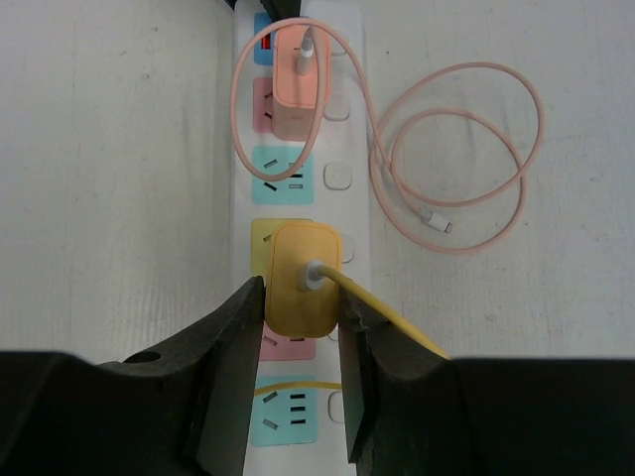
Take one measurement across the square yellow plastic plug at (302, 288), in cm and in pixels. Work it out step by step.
Actual size ≈ 4.2 cm
Edge pixels: (299, 336), (307, 221)
Apparent size = √((307 − 299)² + (336 − 221)²) = 115 px
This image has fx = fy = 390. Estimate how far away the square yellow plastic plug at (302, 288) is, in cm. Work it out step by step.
Depth = focal length × actual size / apparent size = 390 × 4.2 / 115 = 14.2 cm
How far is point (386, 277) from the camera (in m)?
0.247
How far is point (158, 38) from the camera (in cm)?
25.2
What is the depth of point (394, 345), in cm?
8.4
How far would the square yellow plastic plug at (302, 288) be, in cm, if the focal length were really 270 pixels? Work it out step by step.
Depth = focal length × actual size / apparent size = 270 × 4.2 / 115 = 9.9 cm
